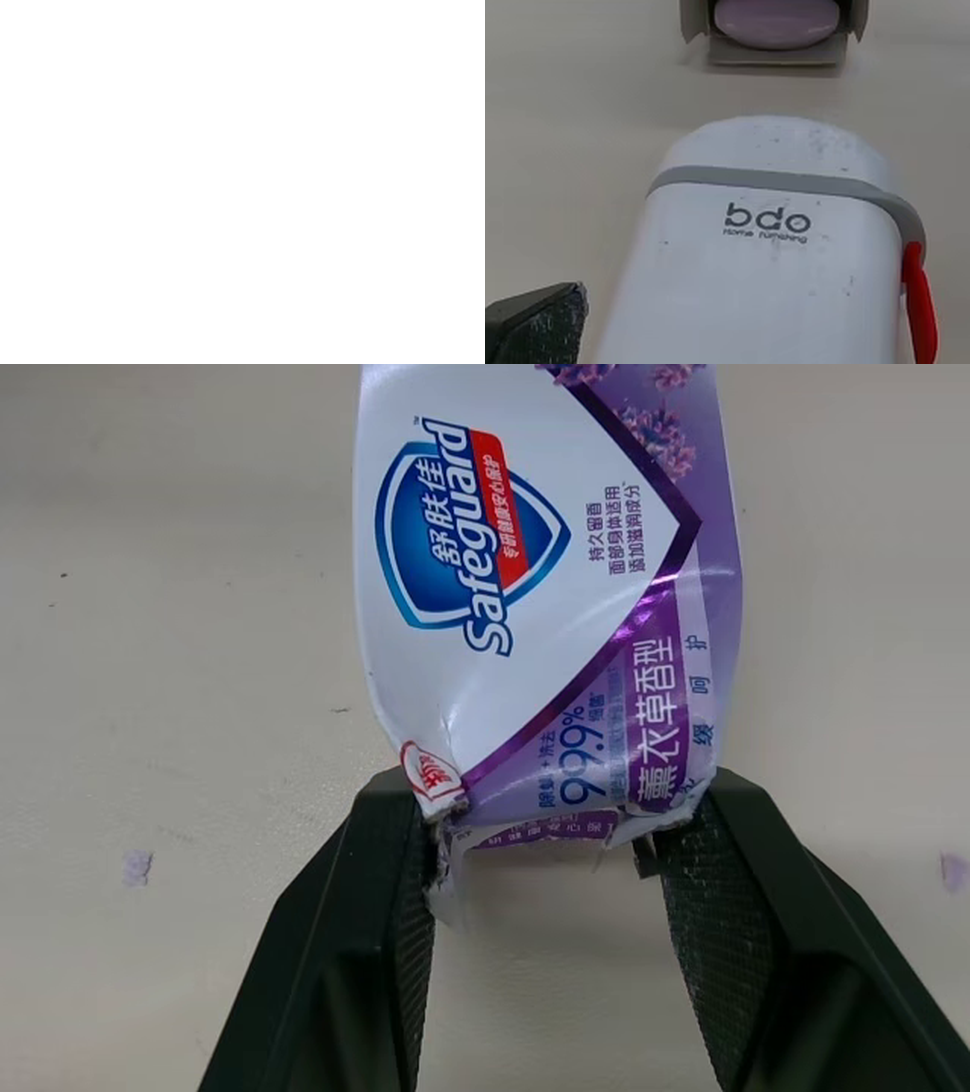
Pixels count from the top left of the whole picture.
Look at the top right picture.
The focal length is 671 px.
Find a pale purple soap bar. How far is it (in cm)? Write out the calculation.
Position in the image: (787, 19)
Endpoints: (715, 21), (839, 15)
Size in the image = sqrt((839 - 715)^2 + (21 - 15)^2) = 124 px
Physical size: about 4.7 cm
Depth = focal length * physical size / size in the image = 671 * 4.7 / 124 = 25.4 cm
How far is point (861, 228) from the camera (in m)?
0.148
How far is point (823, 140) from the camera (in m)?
0.169
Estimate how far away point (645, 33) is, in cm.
27.9
